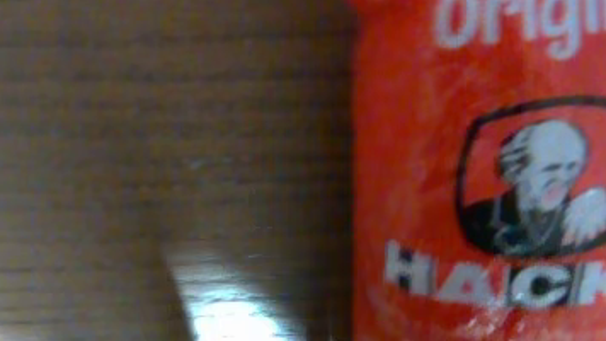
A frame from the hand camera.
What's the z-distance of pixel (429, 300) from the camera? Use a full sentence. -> Along the camera's viewing axis, pixel (429, 300) is 2.6 in out.
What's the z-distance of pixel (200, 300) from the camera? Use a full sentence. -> Along the camera's viewing axis, pixel (200, 300) is 3.5 in out.
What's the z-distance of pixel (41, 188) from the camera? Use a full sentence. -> Along the camera's viewing axis, pixel (41, 188) is 3.1 in out.
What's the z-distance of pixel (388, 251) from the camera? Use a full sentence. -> Along the camera's viewing axis, pixel (388, 251) is 2.7 in out.
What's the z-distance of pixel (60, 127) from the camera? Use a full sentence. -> Along the camera's viewing axis, pixel (60, 127) is 3.0 in out.
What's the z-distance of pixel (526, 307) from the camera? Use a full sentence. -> Along the camera's viewing axis, pixel (526, 307) is 2.5 in out.
